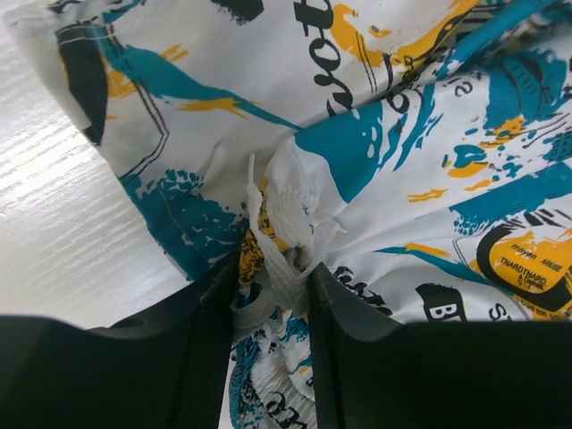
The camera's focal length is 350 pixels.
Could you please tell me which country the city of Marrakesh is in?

Marrakesh is in Morocco.

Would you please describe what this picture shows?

A black two-fingered gripper is pinching a piece of white fabric printed with teal, yellow and black shapes and lettering, with a pale surface visible at the left.

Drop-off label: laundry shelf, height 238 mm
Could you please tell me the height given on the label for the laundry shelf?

The label gives a height of 238 mm for the laundry shelf.

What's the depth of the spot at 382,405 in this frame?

42 mm

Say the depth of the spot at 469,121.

131 mm

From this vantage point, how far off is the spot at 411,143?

132 mm

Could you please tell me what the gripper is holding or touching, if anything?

Bunched-up patterned fabric with white strings

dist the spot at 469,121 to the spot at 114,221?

143 mm

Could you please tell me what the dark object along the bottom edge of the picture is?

A black gripper with two fingers

